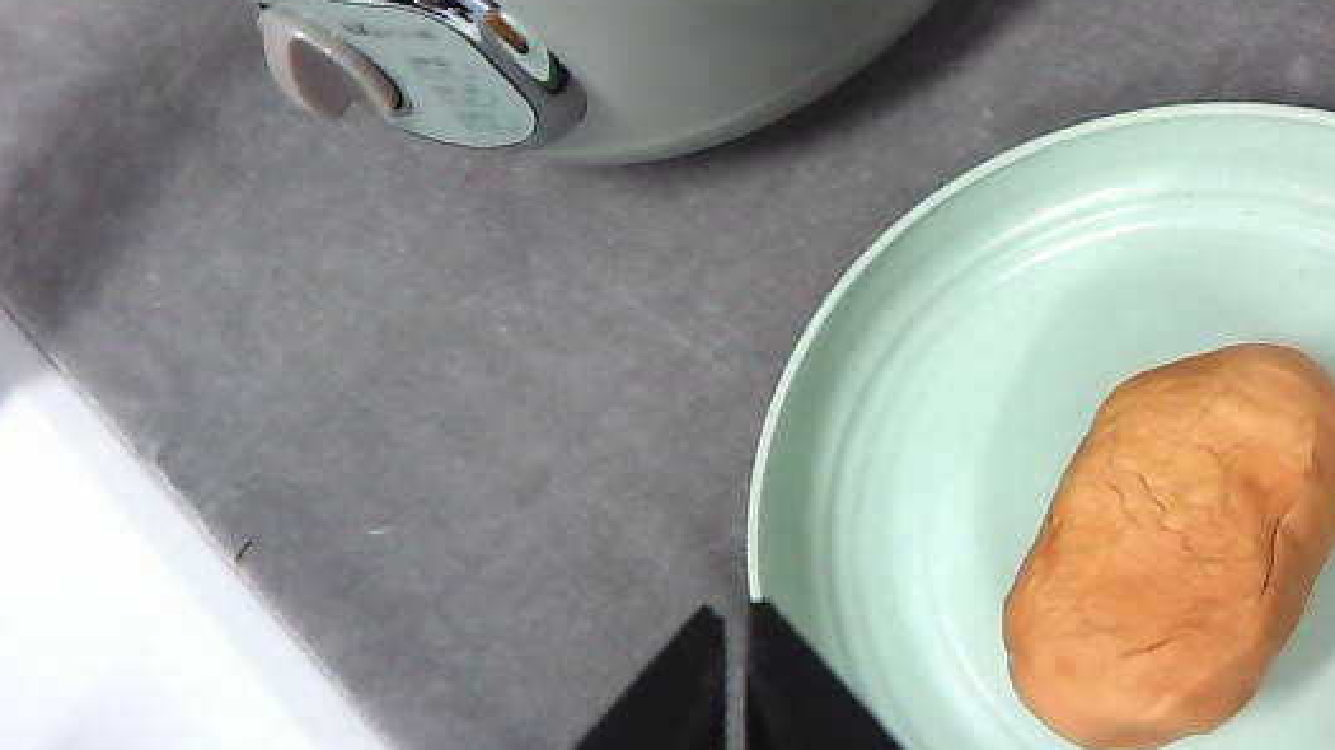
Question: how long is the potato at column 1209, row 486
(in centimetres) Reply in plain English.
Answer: Maybe 8.9 centimeters.

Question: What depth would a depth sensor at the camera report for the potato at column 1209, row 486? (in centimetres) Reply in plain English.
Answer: About 22.2 centimeters.

